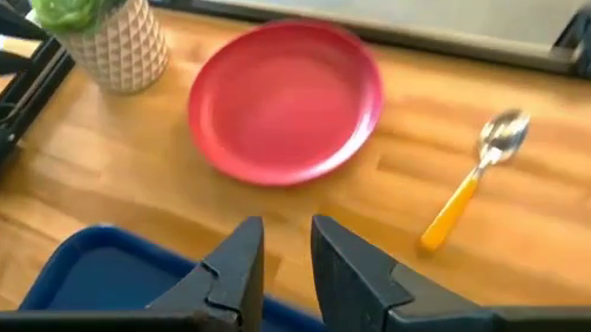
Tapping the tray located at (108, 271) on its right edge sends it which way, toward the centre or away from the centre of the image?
away from the centre
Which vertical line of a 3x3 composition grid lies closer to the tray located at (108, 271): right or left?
left
